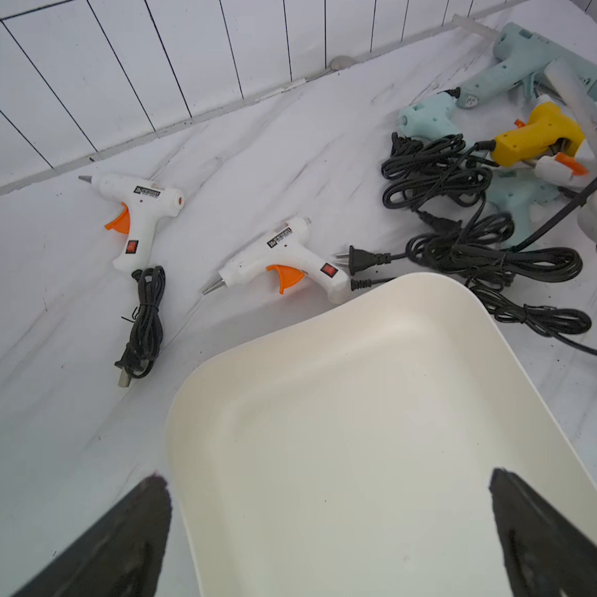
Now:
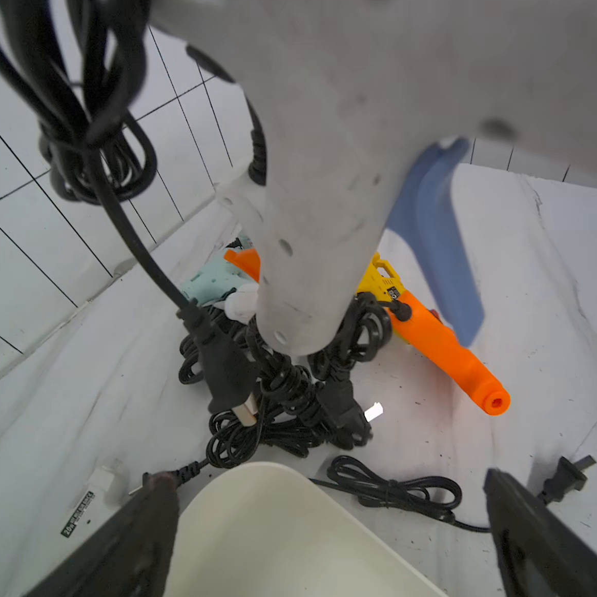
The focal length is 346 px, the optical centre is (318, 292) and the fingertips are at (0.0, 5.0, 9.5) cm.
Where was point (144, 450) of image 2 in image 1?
[332, 226]
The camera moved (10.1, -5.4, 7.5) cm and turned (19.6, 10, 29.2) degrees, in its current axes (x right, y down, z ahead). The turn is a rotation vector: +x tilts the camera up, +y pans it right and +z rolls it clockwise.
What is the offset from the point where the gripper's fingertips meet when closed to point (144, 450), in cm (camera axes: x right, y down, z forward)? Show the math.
Same point in image 1: (332, 226)
Lens distortion: small
Without the rotation = (332, 226) rotated by (-19.6, -10, -29.2) degrees = (269, 358)
Parallax in x = 269 − 144 = 125 px
Pixels from centre = 269 − 318 = -49 px
Depth = (focal length × move right − pixels from centre × move ahead) / parallax = (346 × 10.1 − (-49) × 7.5) / 125 = (3494.6 − (-367.5)) / 125 = 3862.1 / 125 = 30.9 cm
Right of the camera ≈ -15.6 cm
Down from the camera ≈ 13.3 cm
Offset = (right, down, depth) − fingertips = (-15.6, 13.3, 30.9) − (0.0, 5.0, 9.5) = (-15.6, 8.3, 21.4) cm
Between the fingers? no
